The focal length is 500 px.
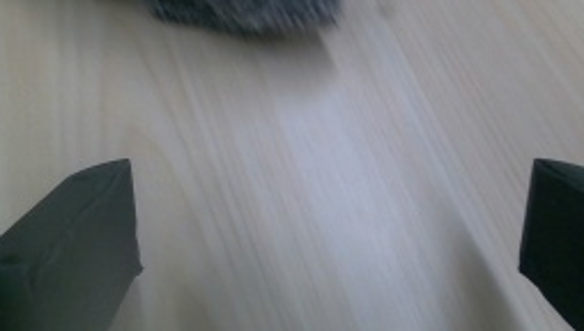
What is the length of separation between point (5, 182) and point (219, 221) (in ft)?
0.187

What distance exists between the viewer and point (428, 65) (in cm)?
14.2

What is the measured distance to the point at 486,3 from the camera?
0.500 ft

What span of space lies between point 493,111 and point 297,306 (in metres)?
0.074

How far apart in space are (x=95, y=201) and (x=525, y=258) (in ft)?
0.246

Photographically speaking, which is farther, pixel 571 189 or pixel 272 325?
pixel 272 325

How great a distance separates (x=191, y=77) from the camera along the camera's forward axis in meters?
0.141

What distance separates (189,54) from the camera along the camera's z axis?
0.144 metres

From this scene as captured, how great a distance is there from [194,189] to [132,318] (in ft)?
0.109

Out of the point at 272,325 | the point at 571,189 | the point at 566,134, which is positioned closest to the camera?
the point at 571,189

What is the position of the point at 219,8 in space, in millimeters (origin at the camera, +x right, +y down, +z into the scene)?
(-20, -44, 138)

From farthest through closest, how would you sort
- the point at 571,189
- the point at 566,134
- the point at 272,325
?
the point at 566,134 → the point at 272,325 → the point at 571,189

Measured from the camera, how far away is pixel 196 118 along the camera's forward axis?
0.135 meters

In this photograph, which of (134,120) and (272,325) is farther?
(134,120)

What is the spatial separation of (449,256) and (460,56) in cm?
6.0

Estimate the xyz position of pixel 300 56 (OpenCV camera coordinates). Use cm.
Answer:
(0.2, -3.1, 14.4)

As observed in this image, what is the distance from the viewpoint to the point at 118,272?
0.084 metres

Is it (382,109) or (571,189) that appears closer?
(571,189)

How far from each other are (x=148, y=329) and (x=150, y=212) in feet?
0.091

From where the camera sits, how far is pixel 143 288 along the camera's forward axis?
11.5 centimetres

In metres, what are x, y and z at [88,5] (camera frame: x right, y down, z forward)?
(-0.063, -0.050, 0.153)

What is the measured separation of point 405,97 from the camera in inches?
5.40

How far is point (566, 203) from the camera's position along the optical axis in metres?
0.080
